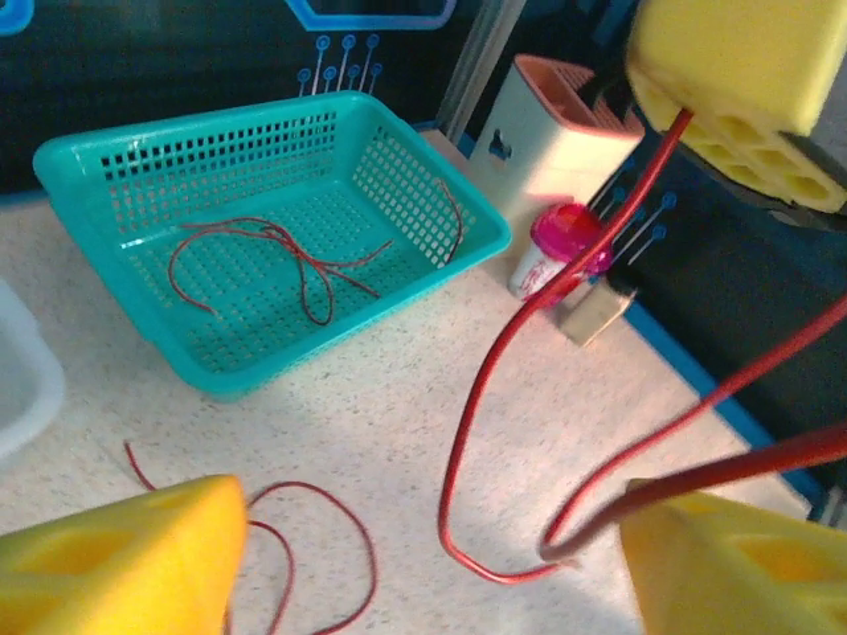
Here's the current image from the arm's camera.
Q1. Is the red curl located at (361, 528) inside 20 cm of the manipulator's finger tips? If something is missing from the image, reply absent.
A1. no

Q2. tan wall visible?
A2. no

